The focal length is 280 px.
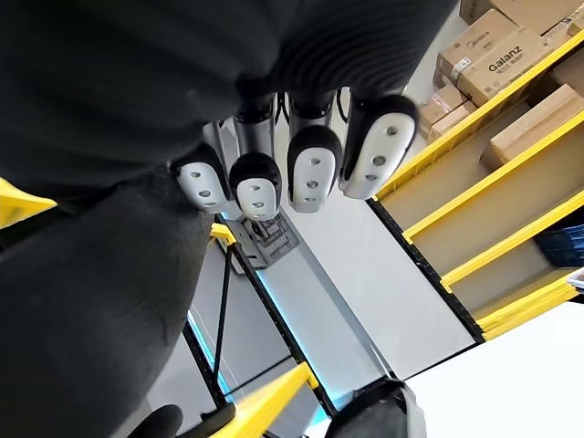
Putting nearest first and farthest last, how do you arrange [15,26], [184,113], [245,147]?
[15,26]
[184,113]
[245,147]

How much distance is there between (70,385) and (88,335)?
1.3cm

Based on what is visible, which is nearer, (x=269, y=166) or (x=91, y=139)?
(x=91, y=139)

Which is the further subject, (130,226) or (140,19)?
(130,226)

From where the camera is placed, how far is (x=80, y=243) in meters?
0.078

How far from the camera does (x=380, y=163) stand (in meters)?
0.090

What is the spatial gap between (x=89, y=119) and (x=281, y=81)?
4.3 cm

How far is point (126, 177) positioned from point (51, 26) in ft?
0.122

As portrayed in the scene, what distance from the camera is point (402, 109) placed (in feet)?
0.233

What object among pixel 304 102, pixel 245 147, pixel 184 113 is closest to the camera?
pixel 184 113

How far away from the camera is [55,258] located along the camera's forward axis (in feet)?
0.242

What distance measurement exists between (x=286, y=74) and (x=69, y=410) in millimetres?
103

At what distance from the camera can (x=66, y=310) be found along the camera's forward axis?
0.244 feet

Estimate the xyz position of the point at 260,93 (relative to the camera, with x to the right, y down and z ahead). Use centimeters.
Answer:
(-0.6, -3.6, 7.2)

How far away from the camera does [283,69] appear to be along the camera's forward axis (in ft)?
0.207

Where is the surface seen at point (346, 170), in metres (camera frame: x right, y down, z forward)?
(0.022, -0.021, 0.098)

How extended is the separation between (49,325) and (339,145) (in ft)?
0.321

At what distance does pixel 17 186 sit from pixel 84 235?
0.020 m

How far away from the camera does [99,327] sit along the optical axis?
0.264 feet

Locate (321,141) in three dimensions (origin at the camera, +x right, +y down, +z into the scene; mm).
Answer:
(12, -28, 88)

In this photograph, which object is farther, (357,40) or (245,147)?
(245,147)

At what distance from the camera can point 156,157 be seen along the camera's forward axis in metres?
0.071

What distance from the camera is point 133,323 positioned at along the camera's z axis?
89 mm
